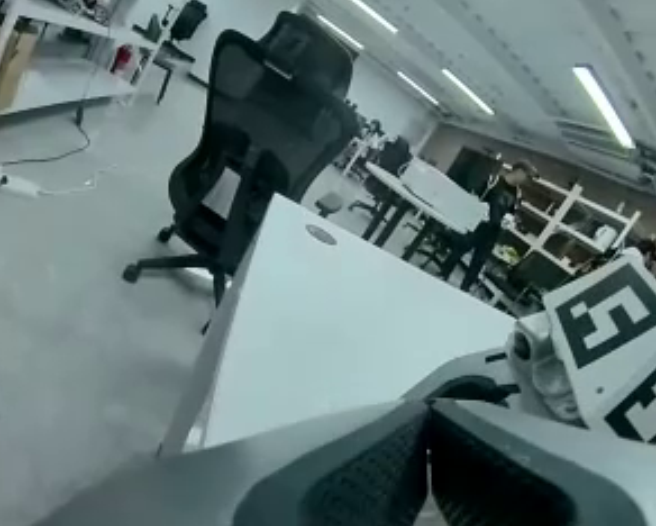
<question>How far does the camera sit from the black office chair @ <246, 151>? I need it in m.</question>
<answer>Approximately 1.06 m.</answer>
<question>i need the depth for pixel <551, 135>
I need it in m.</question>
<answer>Approximately 4.22 m.</answer>
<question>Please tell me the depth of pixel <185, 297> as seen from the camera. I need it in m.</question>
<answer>Approximately 1.57 m.</answer>
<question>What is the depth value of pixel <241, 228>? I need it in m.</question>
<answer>Approximately 1.17 m.</answer>
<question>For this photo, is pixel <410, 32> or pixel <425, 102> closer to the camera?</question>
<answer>Pixel <410, 32>.</answer>
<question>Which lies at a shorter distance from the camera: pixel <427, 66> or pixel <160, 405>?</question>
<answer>Pixel <160, 405>.</answer>
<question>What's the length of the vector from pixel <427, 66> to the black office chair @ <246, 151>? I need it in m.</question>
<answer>Approximately 4.84 m.</answer>
